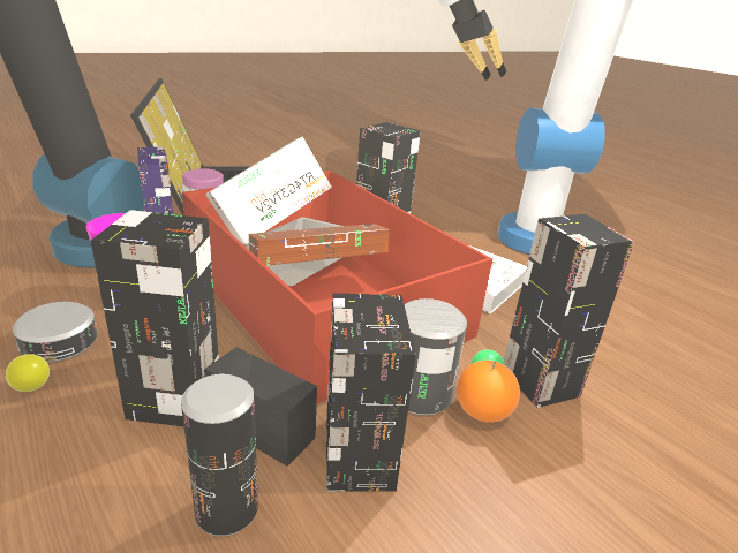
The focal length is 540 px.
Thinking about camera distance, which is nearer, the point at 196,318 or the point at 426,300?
the point at 196,318

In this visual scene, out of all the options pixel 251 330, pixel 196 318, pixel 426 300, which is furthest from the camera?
pixel 251 330

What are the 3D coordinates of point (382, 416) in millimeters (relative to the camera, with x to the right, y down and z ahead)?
(11, 118, 451)

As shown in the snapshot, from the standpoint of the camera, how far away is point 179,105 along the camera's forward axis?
1811 mm

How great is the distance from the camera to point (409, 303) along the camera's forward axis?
582mm

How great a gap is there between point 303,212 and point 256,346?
12.88 inches

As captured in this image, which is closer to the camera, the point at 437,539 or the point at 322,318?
the point at 437,539

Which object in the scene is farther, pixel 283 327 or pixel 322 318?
pixel 283 327

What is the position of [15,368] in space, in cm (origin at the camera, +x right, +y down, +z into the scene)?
(-36.6, 9.5, 55.5)

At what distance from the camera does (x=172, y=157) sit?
0.985 meters

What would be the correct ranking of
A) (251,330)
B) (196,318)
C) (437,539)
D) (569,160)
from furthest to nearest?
(569,160)
(251,330)
(196,318)
(437,539)

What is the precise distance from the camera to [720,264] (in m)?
1.000

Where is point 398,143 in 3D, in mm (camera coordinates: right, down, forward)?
(46, -209, 839)

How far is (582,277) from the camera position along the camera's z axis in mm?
534

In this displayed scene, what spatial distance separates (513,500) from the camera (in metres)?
0.499

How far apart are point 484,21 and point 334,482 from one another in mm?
1065

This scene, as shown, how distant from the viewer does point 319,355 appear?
56.2 cm

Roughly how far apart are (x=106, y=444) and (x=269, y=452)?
159mm

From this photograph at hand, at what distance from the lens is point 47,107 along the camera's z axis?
0.703 m

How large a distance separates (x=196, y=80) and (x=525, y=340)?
2063mm

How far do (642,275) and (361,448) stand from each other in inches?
27.12

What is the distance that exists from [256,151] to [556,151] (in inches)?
31.88

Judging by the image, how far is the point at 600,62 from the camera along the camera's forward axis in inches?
32.10
